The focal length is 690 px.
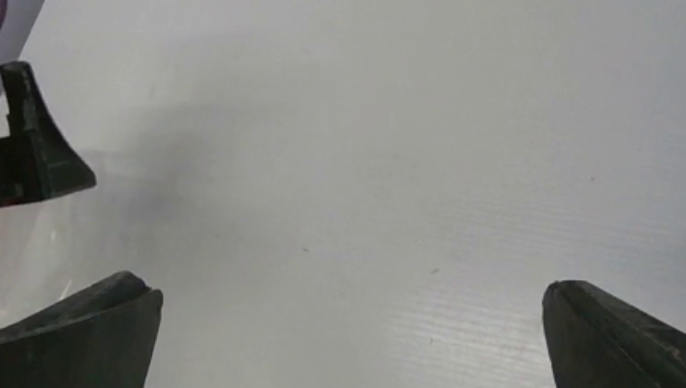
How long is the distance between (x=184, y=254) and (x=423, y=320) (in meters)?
0.23

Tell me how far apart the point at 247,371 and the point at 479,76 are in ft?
0.90

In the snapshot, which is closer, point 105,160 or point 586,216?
point 586,216

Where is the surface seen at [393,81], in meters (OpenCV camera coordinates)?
(0.040, -0.088, 0.535)

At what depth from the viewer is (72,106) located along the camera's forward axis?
0.74 meters

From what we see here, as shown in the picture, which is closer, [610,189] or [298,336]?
[610,189]

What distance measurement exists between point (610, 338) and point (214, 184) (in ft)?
1.66

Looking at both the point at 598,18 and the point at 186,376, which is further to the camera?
the point at 186,376

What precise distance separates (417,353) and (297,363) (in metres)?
0.09

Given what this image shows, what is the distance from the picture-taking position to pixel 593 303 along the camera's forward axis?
0.12m

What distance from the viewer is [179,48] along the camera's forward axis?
0.69 meters

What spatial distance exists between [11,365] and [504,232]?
382 mm

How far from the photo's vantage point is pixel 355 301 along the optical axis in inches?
18.78

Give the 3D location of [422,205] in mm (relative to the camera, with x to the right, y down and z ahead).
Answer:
(56, 8, 481)

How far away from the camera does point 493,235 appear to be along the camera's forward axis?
1.458 feet

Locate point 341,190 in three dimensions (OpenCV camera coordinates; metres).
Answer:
(-0.001, -0.002, 0.521)

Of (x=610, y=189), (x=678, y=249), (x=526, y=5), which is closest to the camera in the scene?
(x=678, y=249)

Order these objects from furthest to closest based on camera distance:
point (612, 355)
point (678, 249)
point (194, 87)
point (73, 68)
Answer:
point (73, 68) → point (194, 87) → point (678, 249) → point (612, 355)

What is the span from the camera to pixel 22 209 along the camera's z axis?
0.72 m

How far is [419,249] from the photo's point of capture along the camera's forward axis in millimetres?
468

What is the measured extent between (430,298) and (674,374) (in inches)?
14.37

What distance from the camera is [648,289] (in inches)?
15.10

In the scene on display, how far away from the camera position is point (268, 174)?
22.17 inches
